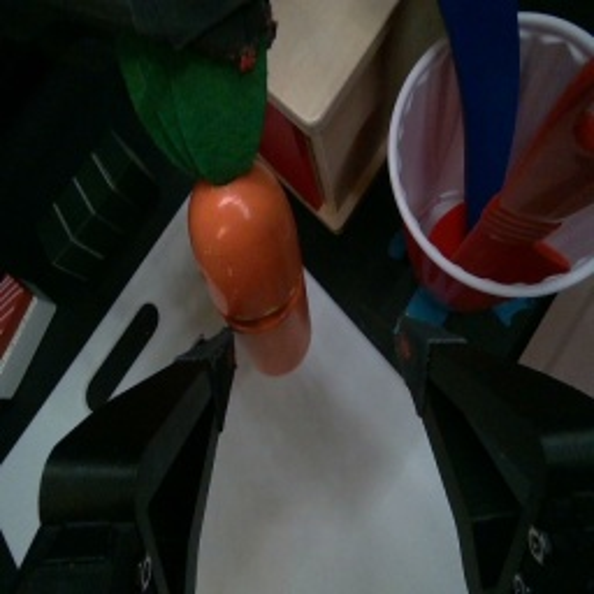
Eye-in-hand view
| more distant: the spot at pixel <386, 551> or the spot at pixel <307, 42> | the spot at pixel <386, 551> |
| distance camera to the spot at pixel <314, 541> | 236 millimeters |
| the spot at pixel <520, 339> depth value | 234 millimeters |
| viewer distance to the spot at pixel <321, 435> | 248 millimeters |
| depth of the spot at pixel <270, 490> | 249 millimeters |
